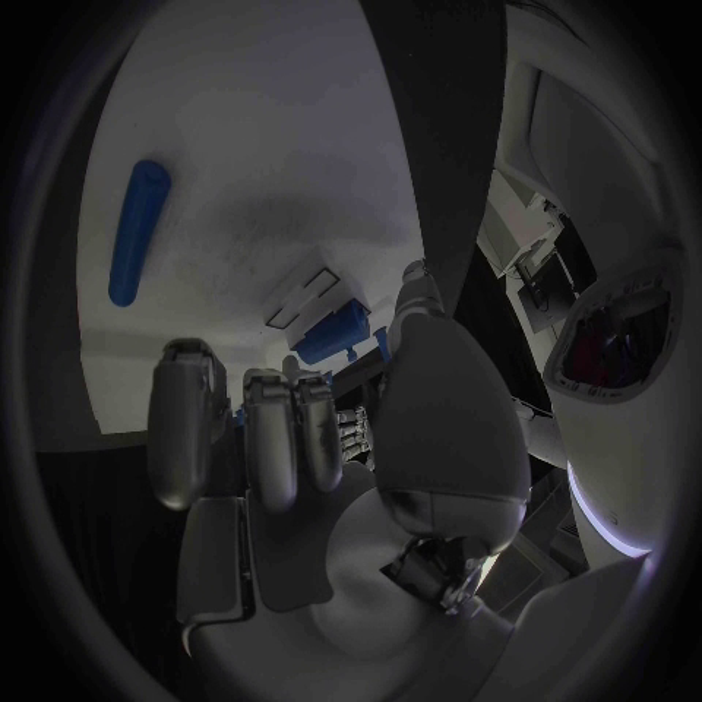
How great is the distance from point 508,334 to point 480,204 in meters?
1.259

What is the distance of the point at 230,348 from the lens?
0.149 m

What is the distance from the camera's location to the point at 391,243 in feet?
0.452

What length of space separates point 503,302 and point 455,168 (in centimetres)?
133.9

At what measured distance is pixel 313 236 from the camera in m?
0.103

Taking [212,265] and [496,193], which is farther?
[496,193]

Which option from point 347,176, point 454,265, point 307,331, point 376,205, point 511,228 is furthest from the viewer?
point 511,228

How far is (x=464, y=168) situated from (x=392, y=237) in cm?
6.8

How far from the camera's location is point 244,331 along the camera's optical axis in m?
0.143

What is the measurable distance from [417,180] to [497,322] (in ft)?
4.357

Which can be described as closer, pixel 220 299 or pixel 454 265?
pixel 220 299

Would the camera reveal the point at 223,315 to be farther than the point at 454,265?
No

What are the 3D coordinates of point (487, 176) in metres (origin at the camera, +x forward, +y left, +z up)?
(0.110, -0.114, 0.113)

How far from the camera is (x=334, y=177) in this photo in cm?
7.9

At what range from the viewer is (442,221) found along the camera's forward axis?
0.459ft

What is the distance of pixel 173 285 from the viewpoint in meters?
0.077

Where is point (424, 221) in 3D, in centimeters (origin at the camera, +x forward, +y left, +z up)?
(13.2, -6.0, 8.0)

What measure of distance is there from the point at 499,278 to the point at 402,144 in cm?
155.5

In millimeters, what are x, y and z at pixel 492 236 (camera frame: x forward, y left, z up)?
(1034, -990, 622)

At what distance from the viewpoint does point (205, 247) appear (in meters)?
0.074

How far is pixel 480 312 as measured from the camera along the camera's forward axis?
43.19 inches

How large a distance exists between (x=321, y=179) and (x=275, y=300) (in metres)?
0.069

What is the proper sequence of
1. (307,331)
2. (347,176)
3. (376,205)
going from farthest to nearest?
(307,331)
(376,205)
(347,176)
